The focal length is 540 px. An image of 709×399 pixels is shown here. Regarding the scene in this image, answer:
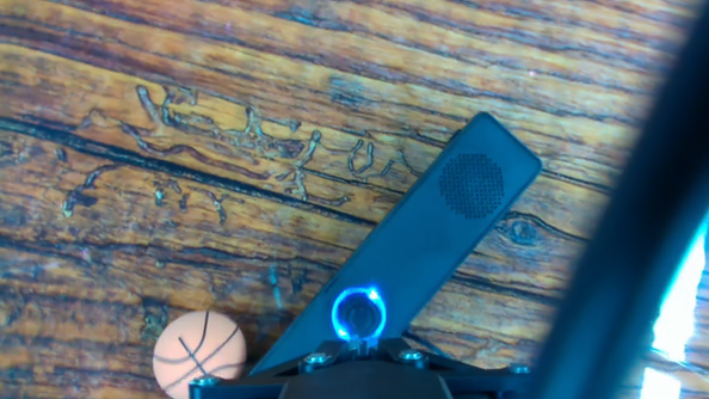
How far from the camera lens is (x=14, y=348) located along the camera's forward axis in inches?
15.39

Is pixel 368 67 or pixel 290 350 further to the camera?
pixel 368 67

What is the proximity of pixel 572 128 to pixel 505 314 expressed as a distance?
6.11 inches

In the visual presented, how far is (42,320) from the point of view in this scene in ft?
1.288

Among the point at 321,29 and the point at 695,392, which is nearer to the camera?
the point at 321,29

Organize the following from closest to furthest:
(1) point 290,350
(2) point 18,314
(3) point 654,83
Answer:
1. (1) point 290,350
2. (2) point 18,314
3. (3) point 654,83

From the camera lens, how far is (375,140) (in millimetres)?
409

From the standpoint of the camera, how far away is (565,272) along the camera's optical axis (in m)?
0.424

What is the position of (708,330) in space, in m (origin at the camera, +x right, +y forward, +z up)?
(0.290, 0.434, -0.107)

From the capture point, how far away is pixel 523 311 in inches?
16.60

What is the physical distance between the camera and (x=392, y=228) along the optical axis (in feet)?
1.175

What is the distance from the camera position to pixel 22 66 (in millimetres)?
388

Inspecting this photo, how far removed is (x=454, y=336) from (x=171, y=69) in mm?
291

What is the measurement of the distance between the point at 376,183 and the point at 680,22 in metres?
0.275

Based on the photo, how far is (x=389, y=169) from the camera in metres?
0.411

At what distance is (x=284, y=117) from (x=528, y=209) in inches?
7.92

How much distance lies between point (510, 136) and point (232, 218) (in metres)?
0.207

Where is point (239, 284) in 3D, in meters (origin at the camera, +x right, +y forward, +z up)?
(-0.086, 0.404, -0.064)

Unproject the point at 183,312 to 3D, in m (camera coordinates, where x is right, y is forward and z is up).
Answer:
(-0.126, 0.401, -0.083)

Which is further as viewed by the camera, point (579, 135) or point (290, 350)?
point (579, 135)

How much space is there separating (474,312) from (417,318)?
0.149 ft

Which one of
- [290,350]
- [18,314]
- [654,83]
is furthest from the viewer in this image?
[654,83]

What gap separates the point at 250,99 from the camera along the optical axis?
0.401m
